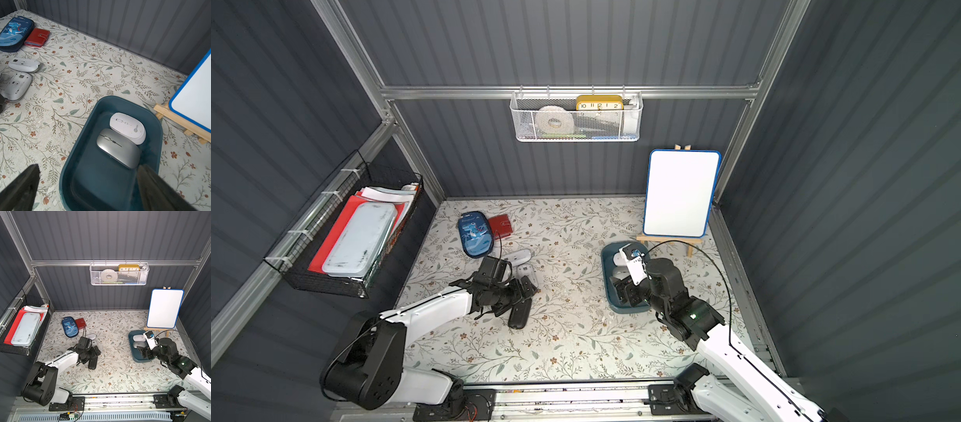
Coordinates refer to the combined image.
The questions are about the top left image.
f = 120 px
Measured left/right from the fingertips, the white mouse at (127, 128) sits 9.3 cm to the right.
The distance separating the storage box at (90, 182) from the fingertips is 20.3 cm.
From the hand's current position, the silver mouse at (118, 147) is to the right.
In the gripper's forward direction, the gap from the tips to the silver mouse at (118, 147) measures 14.3 cm.
Counting only the direction the gripper points, the white mouse at (127, 128) is ahead of the jaw tips by 18.1 cm.
